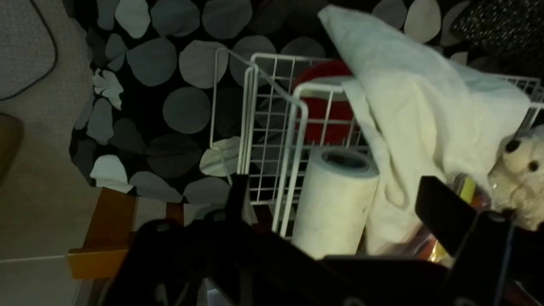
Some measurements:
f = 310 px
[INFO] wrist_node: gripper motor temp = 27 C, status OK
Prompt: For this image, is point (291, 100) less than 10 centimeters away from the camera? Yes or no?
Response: no

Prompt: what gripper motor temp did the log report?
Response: 27 C

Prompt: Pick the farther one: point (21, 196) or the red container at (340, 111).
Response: point (21, 196)

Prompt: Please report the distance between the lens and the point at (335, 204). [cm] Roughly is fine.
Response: 25 centimeters

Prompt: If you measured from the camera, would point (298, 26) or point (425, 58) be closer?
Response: point (425, 58)

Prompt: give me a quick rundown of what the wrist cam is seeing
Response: A white wire basket holds a white roll, a white cloth, something red and a few other items, with a pale plush toy at the right. Behind it is dark fabric with a pattern of grey and white rounded shapes, and there's a piece of wooden furniture at the lower left. Black gripper parts cover much of the bottom of the view.

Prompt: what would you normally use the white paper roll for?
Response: Wiping up spills and cleaning

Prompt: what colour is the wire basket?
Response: The wire basket is white.

